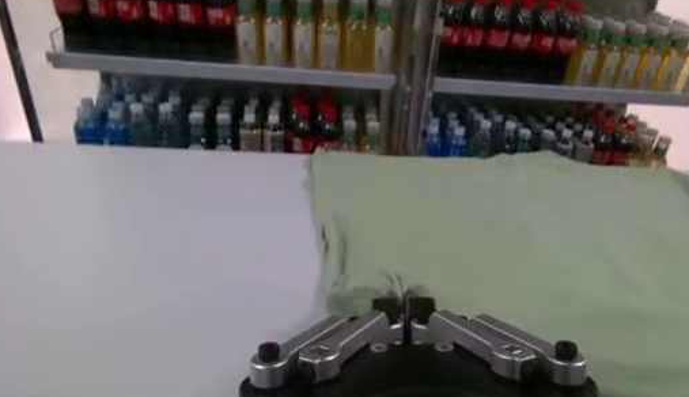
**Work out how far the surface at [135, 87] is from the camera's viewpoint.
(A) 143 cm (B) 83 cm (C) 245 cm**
A

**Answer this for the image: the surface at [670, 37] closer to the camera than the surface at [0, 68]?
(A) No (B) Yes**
B

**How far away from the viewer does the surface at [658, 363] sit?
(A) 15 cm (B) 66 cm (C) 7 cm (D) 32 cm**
D

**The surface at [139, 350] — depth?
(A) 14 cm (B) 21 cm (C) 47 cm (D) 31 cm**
D

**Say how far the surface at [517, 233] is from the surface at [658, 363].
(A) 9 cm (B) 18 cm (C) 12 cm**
B

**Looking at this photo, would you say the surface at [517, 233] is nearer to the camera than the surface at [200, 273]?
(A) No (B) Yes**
A

